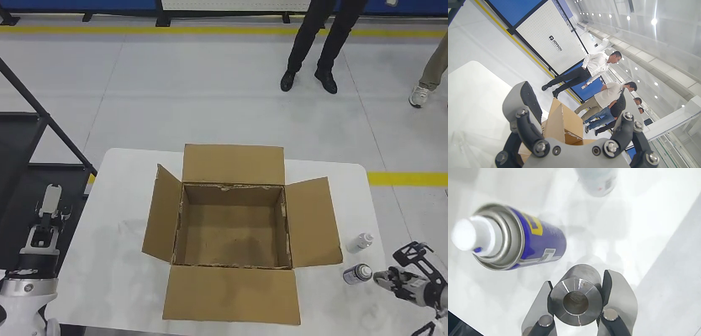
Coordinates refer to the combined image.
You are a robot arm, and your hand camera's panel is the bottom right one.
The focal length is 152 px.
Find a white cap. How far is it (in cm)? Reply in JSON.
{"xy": [475, 234], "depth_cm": 7.6}
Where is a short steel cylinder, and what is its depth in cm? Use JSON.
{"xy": [576, 298], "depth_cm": 11.0}
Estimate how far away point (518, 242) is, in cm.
9.5
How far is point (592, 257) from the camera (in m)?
0.178
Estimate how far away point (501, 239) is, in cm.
8.8
